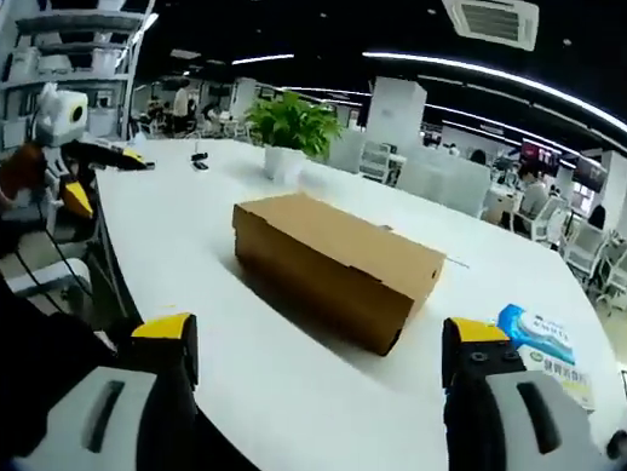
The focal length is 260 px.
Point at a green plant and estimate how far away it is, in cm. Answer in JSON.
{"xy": [287, 122], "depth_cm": 85.6}
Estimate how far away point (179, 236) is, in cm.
44.0
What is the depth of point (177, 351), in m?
0.074
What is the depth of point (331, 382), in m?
0.220
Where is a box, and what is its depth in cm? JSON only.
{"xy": [335, 268], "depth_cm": 28.1}
